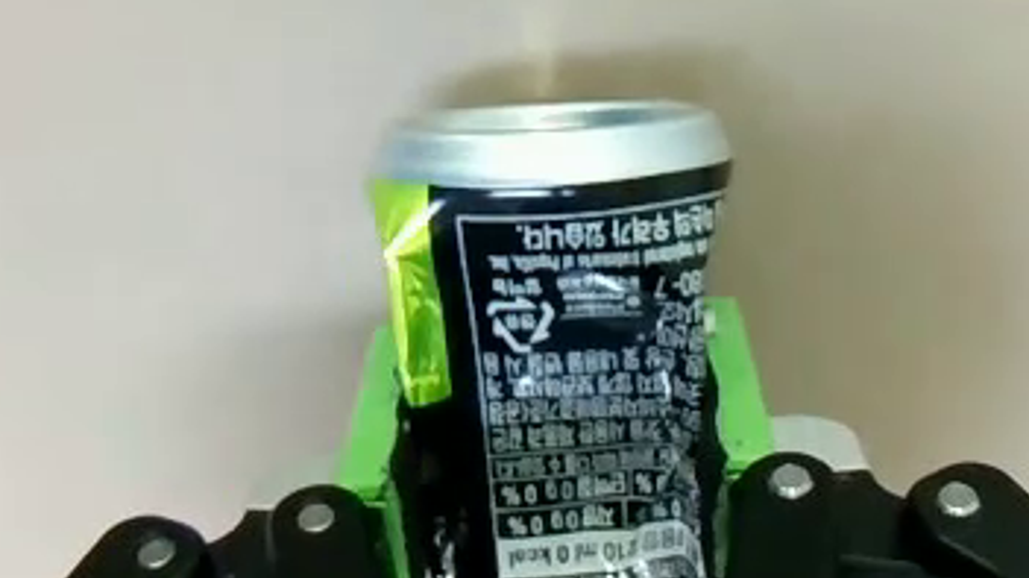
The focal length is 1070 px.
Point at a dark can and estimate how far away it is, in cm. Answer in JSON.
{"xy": [546, 227], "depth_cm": 11.8}
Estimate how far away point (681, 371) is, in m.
0.121
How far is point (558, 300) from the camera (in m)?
0.120
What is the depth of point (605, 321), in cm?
12.0
